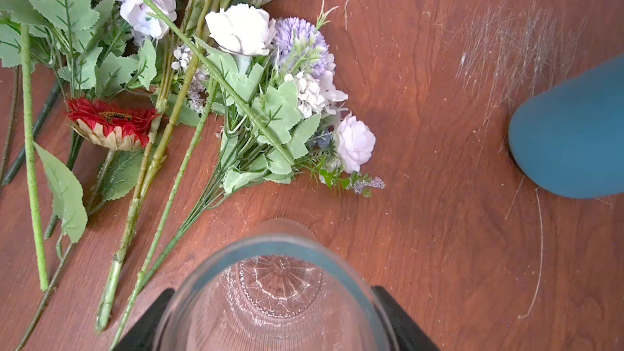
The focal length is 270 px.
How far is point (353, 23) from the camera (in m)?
0.326
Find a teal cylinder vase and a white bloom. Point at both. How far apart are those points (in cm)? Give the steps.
Teal cylinder vase: pixel (563, 129), depth: about 21.8 cm
White bloom: pixel (242, 28), depth: about 21.0 cm
Gap in the image plane: about 27.3 cm
Depth gap = 21.8 - 21.0 = 0.8 cm
Total distance = sqrt(gap in the image plane^2 + depth gap^2) = sqrt(27.3^2 + 0.8^2) = 27.3 cm
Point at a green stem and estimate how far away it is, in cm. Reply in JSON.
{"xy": [25, 36], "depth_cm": 25.8}
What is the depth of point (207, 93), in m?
0.283
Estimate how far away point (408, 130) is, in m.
0.287
